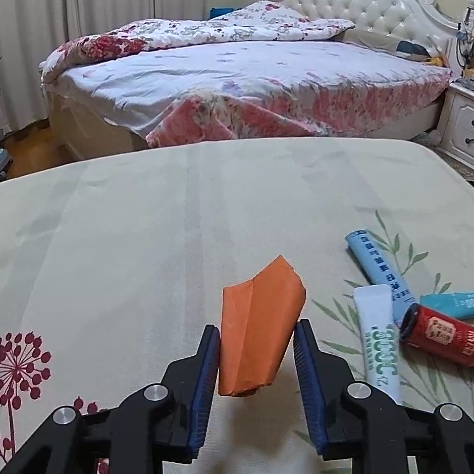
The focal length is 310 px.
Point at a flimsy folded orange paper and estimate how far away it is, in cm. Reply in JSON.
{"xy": [260, 334], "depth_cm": 11.4}
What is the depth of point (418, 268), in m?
0.20
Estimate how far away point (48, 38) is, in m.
1.55
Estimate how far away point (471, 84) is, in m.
1.26
